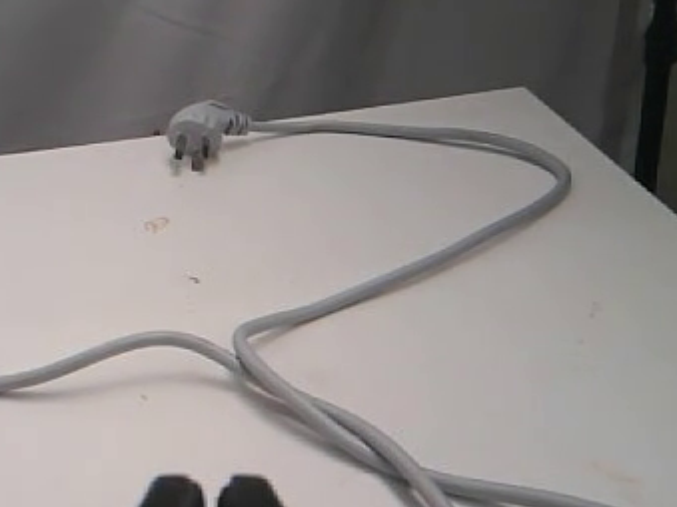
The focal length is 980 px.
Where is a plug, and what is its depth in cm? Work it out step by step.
Location: (200, 124)
Opposite edges: (174, 155), (228, 108)
Span in pixels = √((228 − 174)² + (155 − 108)²) = 72 px
Physical span ≈ 4.7 cm
Distance from the camera = focal length × physical span ÷ span in pixels = 980 × 4.7 ÷ 72 = 64.0 cm
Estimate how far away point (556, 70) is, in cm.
100.1
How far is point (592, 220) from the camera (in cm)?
53.6
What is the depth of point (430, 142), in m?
0.638
